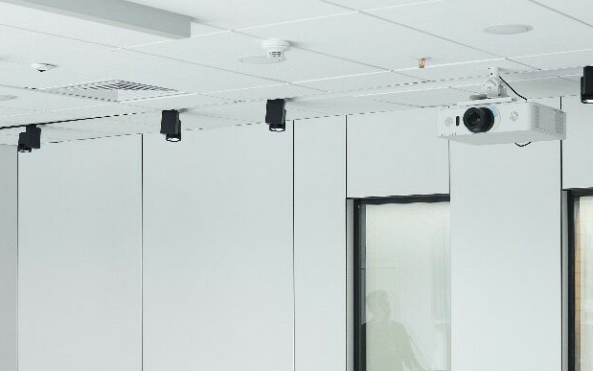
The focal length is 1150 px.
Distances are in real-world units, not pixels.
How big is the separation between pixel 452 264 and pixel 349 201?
2.83ft

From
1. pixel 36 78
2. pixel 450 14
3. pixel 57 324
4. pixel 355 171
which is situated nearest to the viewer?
pixel 450 14

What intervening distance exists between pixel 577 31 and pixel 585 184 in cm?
184

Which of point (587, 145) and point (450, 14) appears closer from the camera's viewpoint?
point (450, 14)

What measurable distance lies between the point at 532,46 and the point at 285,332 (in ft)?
10.3

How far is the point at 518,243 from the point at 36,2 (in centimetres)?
357

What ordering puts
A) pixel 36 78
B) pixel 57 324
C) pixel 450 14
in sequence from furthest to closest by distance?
pixel 57 324, pixel 36 78, pixel 450 14

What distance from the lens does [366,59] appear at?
5529mm

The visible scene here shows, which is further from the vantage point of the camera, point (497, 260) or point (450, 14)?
point (497, 260)

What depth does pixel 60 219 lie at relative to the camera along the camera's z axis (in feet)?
29.6

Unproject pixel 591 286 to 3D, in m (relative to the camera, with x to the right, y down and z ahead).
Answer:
(1.69, 0.58, 6.59)

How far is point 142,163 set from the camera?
28.0 feet

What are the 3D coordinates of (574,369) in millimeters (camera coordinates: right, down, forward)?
(1607, 1064, 6624)

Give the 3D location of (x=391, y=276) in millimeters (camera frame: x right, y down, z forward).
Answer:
(610, 586, 7394)

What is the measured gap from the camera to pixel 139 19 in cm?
448

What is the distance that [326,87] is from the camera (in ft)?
20.8

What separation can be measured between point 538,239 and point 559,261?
181 millimetres

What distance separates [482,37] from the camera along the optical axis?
16.4 feet

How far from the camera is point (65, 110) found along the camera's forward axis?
286 inches

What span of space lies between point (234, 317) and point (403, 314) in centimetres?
126

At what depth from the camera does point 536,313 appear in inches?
260

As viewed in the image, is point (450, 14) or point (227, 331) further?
point (227, 331)

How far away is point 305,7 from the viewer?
444 centimetres
